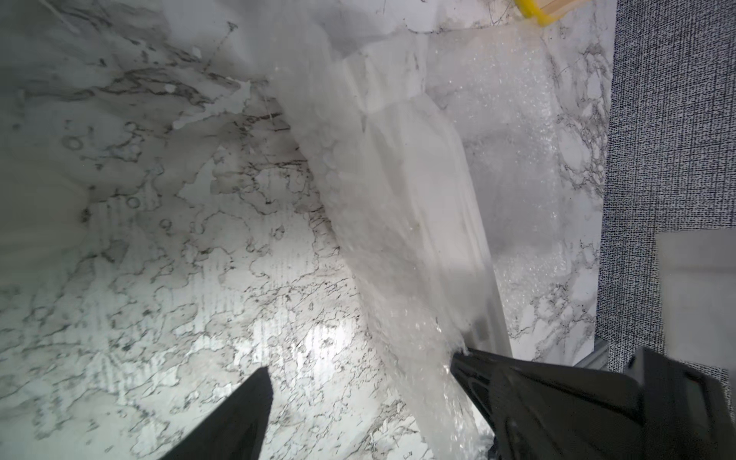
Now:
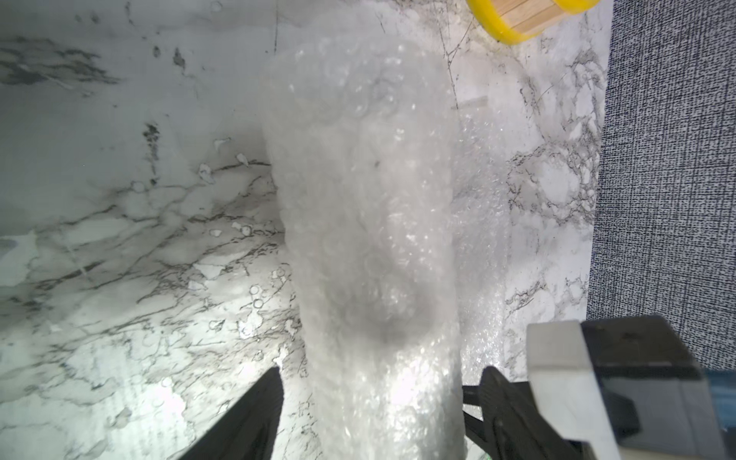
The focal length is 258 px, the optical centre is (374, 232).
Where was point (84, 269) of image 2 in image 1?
[275, 114]
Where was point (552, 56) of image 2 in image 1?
[568, 42]
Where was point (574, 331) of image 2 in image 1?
moved
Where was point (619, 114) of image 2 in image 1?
[623, 106]
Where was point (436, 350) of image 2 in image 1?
moved
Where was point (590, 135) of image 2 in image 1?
[599, 117]
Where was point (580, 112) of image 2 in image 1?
[591, 95]
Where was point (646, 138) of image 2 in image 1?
[647, 125]
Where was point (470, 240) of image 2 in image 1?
[505, 177]
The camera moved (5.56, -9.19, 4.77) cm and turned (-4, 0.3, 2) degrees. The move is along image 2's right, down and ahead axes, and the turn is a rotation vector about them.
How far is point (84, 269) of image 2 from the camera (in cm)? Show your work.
Match in image 1: (275, 114)
Lens distortion: small
Without the rotation = (275, 114) rotated by (4, -0.3, -2) degrees = (265, 95)
Parallax in x = 265 − 84 = 181 px
Pixels from centre = 265 − 374 = -109 px
Depth = (focal length × move right − pixels from centre × move ahead) ÷ parallax = (258 × 5.56 − (-109) × 4.77) ÷ 181 = (1434.48 − (-519.93)) ÷ 181 = 1954.41 ÷ 181 = 10.8 cm
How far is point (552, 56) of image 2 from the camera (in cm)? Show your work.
Match in image 1: (568, 42)
Lens distortion: small, but non-square pixels can throw off triangulation
Depth ≈ 28.6 cm
